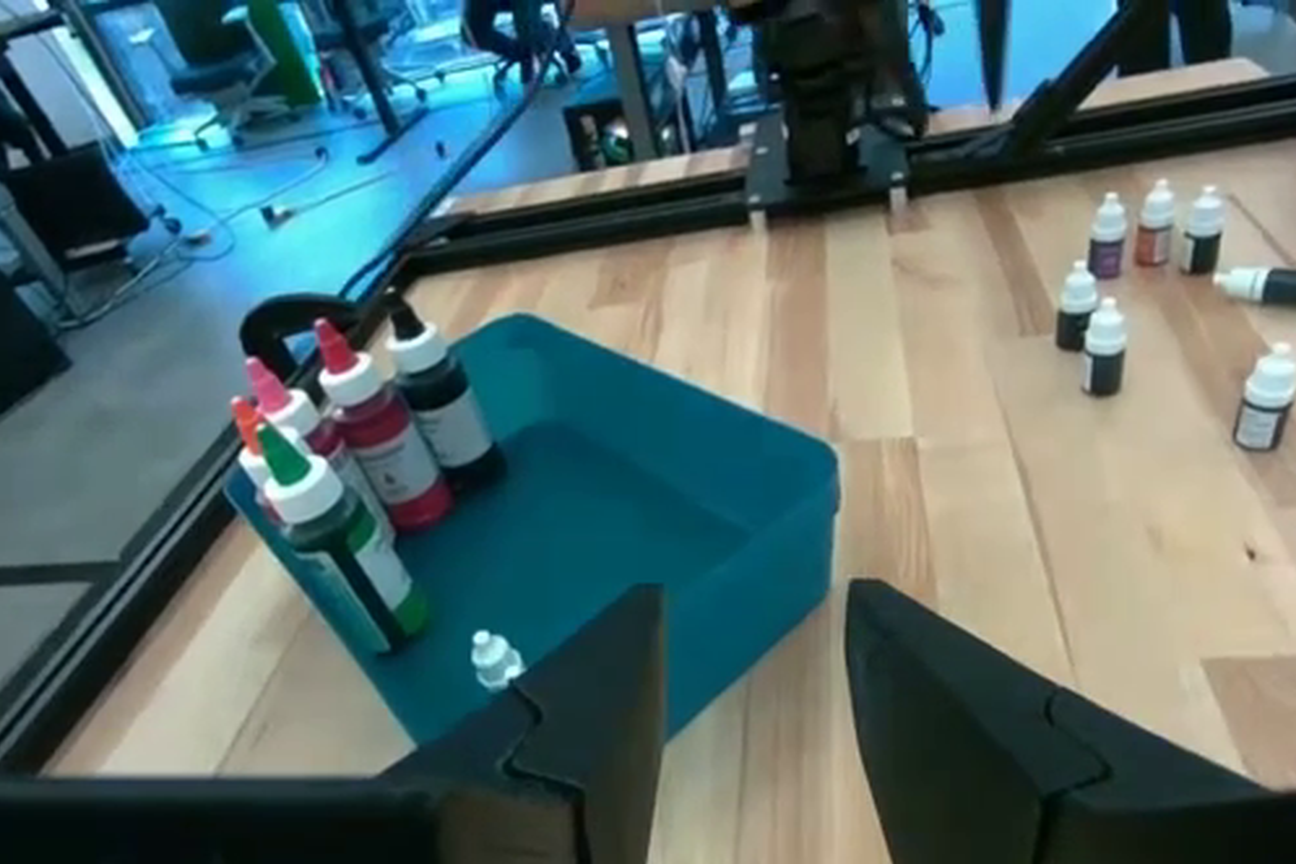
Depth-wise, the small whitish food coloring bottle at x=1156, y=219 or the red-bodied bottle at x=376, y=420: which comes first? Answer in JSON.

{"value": "red-bodied bottle"}

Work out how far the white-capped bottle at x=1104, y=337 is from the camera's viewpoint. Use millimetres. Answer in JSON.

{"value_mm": 402}

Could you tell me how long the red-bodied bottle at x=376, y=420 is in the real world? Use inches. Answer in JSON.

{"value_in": 4.5}

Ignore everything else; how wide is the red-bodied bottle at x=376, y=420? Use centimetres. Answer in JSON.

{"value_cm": 3.3}

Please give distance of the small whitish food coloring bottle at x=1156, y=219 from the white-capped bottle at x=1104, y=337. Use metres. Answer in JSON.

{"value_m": 0.140}

